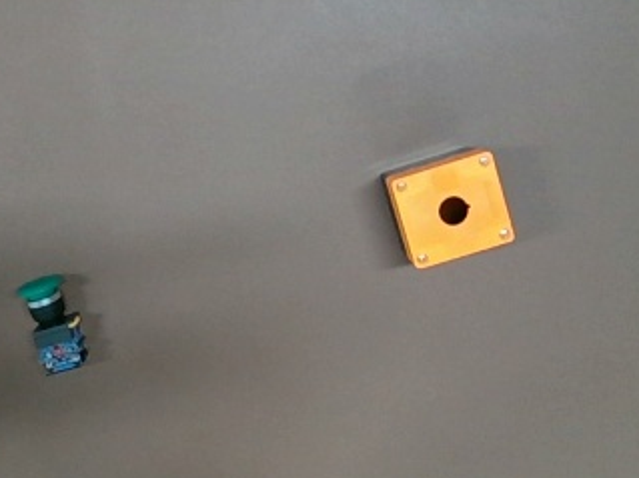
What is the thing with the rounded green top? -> A mushroom-head push button switch
depth of point (13, 311)
Roughly is fine. Reply in plain English. -> The depth is 0.65 m.
Estimate the real-world distance between the green-capped button at (51, 321) and point (349, 263). Roughly is fine. Reply in plain English. -> ~0.26 m
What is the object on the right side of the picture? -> A push button enclosure box
Depth estimate for point (349, 263), please. Roughly is fine. Reply in plain English. -> 0.66 m or so.
In this picture, how far from the camera is the green-capped button at (51, 321)? Roughly is fine. Reply in plain English. -> It's about 0.63 m away.
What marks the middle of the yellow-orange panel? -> A round, dark hole
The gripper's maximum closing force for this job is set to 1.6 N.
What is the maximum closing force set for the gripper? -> The maximum closing force is set to 1.6 N.
